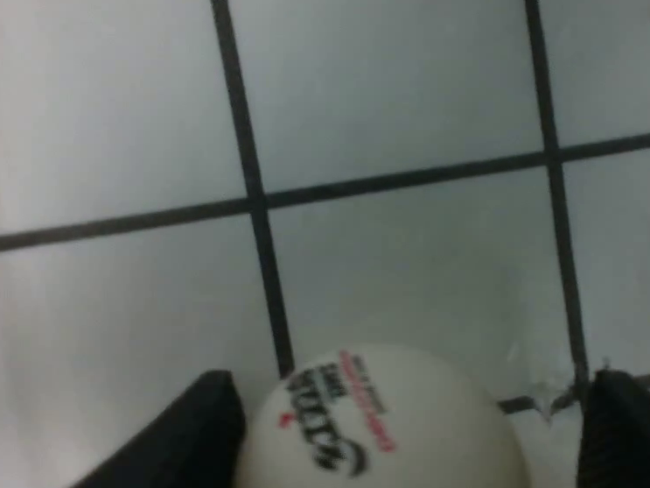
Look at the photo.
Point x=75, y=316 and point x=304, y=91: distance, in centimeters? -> Roughly 4.8 centimeters in a straight line.
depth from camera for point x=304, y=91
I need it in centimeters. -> It's about 12.0 centimeters away.
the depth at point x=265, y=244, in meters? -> Depth: 0.122 meters.
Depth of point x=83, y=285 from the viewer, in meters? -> 0.121 meters or so.
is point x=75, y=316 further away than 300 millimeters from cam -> Nope
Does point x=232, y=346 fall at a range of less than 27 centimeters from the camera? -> Yep
